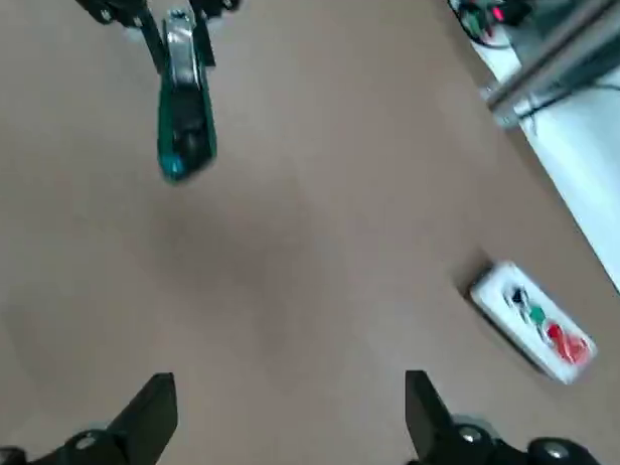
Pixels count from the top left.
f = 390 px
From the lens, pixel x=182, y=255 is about 59.7 cm away.
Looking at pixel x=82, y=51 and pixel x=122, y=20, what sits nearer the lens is pixel x=122, y=20.
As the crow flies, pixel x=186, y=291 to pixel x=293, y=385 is 21.4 cm.
